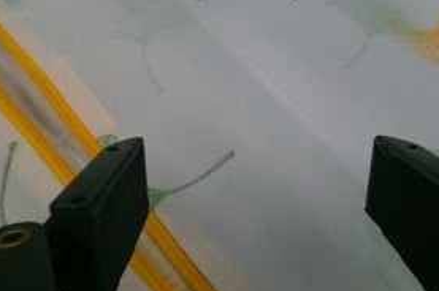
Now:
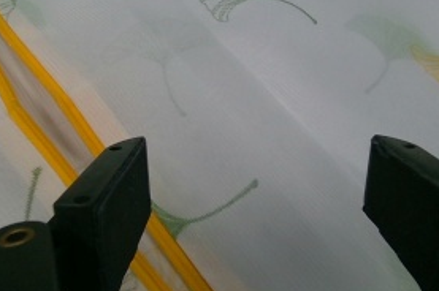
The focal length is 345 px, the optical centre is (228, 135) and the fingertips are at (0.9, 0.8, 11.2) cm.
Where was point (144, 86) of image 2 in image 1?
[122, 64]
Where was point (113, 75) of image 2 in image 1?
[91, 53]
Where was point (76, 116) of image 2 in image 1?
[53, 92]
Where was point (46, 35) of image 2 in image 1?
[24, 17]
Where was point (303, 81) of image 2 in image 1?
[283, 57]
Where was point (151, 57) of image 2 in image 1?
[130, 37]
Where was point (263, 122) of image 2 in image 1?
[243, 97]
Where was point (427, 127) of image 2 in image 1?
[408, 99]
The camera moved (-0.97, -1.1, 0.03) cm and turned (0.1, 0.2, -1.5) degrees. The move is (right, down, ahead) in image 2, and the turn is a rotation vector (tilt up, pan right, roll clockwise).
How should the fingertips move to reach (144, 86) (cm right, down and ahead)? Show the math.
In image 1: (122, 64)
Lens distortion: small
With the camera's turn undone = (122, 64) rotated by (-0.1, -0.2, 1.5) degrees = (123, 62)
Disparity in y = 62 - 86 = -24 px
Pixels from centre = 62 - 135 = -73 px
Depth = (focal length * move down - pixels from centre * move ahead) / disparity = (345 * (-1.1) - (-73) * 0.03) / (-24) = (-379.5 - (-2.19)) / (-24) = -377.31 / (-24) = 15.7 cm
Right of the camera = (x - centre x) * depth / focal length = (144 - 228) * 15.7 / 345 = -3.8 cm
Down from the camera = (y - centre y) * depth / focal length = (86 - 135) * 15.7 / 345 = -2.2 cm
Offset = (right, down, depth) - fingertips = (-3.8, -2.2, 15.7) - (0.9, 0.8, 11.2) = (-4.7, -3.0, 4.5) cm
Between the fingers? no
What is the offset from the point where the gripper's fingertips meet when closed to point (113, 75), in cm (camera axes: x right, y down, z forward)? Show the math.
In image 1: (91, 53)
Lens distortion: small
With the camera's turn undone = (91, 53) rotated by (-0.1, -0.2, 1.5) degrees = (92, 50)
Disparity in y = 50 - 75 = -25 px
Pixels from centre = 50 - 135 = -85 px
Depth = (focal length * move down - pixels from centre * move ahead) / disparity = (345 * (-1.1) - (-85) * 0.03) / (-25) = (-379.5 - (-2.55)) / (-25) = -376.95 / (-25) = 15.1 cm
Right of the camera = (x - centre x) * depth / focal length = (113 - 228) * 15.1 / 345 = -5.0 cm
Down from the camera = (y - centre y) * depth / focal length = (75 - 135) * 15.1 / 345 = -2.6 cm
Offset = (right, down, depth) - fingertips = (-5.0, -2.6, 15.1) - (0.9, 0.8, 11.2) = (-5.9, -3.4, 3.9) cm
Between the fingers? no
